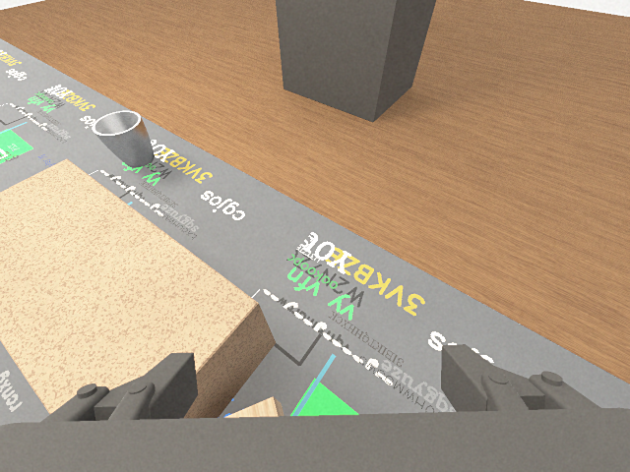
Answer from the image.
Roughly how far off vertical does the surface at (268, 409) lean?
Roughly 90°.

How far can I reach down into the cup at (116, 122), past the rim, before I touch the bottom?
Roughly 0.046 m.

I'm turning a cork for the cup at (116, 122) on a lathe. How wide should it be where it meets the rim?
Roughly 0.047 m.

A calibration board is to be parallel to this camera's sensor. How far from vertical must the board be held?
Roughly 54°.

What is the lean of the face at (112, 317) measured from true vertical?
Roughly 90°.

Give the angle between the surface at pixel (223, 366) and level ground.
Roughly 90°.

